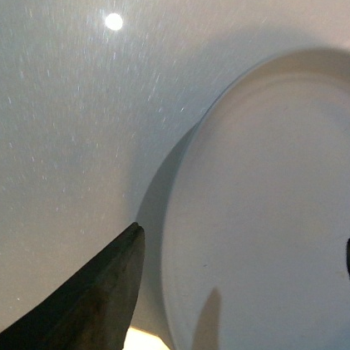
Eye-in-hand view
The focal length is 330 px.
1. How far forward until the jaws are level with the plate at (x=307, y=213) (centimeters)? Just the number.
7.1
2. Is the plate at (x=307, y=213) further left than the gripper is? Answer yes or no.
No
